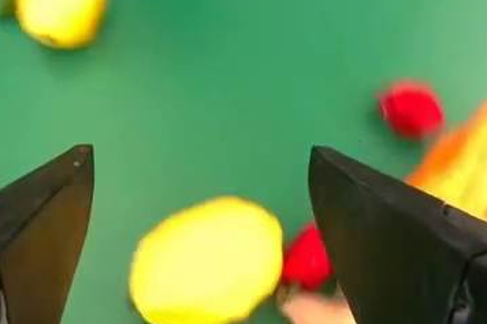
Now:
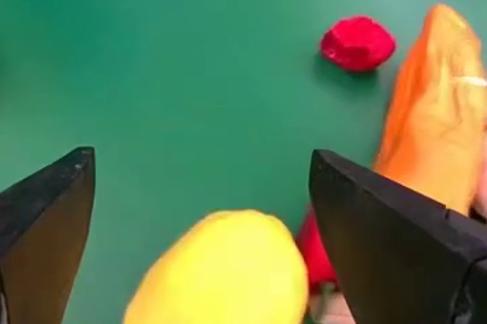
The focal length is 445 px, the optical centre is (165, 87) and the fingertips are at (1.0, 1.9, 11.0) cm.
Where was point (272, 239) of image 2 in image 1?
[259, 232]
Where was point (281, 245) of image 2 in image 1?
[267, 239]
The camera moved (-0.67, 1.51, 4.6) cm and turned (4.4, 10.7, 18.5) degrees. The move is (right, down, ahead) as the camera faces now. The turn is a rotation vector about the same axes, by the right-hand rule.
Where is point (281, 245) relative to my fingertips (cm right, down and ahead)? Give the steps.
Same point in image 1: (267, 239)
Lens distortion: small
With the camera's turn undone = (267, 239) rotated by (-4.4, -10.7, -18.5) degrees = (233, 244)
Disparity in x = 233 - 281 = -48 px
Pixels from centre = 233 - 165 = 68 px
Depth = (focal length * move right - pixels from centre * move ahead) / disparity = (445 * (-0.67) - 68 * 4.6) / (-48) = (-298.15 - 312.8) / (-48) = -610.95 / (-48) = 12.7 cm
Right of the camera = (x - centre x) * depth / focal length = (281 - 165) * 12.7 / 445 = 3.3 cm
Down from the camera = (y - centre y) * depth / focal length = (245 - 87) * 12.7 / 445 = 4.5 cm
From the fingertips = (right, down, depth) - fingertips = (3.3, 4.5, 12.7) - (1.0, 1.9, 11.0) = (2.3, 2.6, 1.7) cm
Would the fingertips close on that exact spot? no
